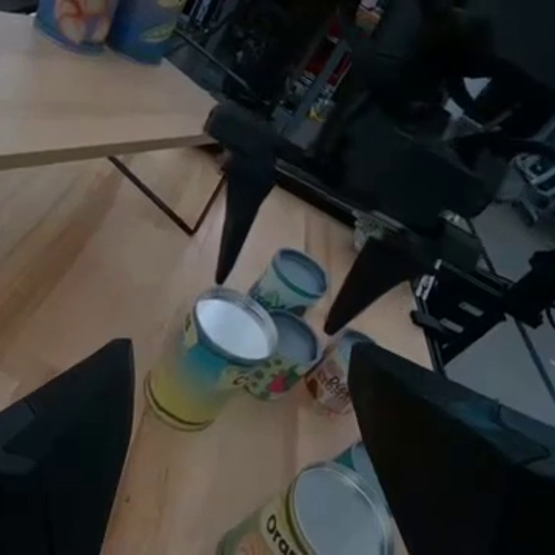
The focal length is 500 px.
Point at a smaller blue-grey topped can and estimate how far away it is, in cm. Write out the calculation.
Position in the image: (290, 285)
Endpoints: (267, 268), (314, 302)
Apparent span = √((314 - 267)² + (302 - 268)²) = 58 px
True span ≈ 5.5 cm
Distance from the camera = focal length · true span / apparent span = 500 · 5.5 / 58 = 47.4 cm
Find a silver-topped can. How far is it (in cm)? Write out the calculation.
Position in the image: (270, 380)
Endpoints: (271, 399), (300, 320)
Apparent span = √((300 - 271)² + (399 - 320)²) = 84 px
True span ≈ 7.8 cm
Distance from the camera = focal length · true span / apparent span = 500 · 7.8 / 84 = 46.4 cm
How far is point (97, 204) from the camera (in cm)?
56.0
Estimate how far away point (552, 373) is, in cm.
279.4
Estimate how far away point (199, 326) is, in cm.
34.7
